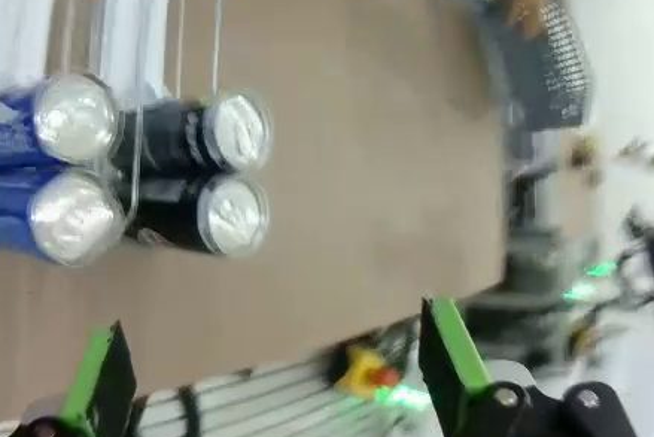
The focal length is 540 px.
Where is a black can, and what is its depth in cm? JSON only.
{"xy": [206, 214], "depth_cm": 33.7}
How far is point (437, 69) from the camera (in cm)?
90.4
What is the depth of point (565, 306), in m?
2.138
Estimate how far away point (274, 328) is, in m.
0.579
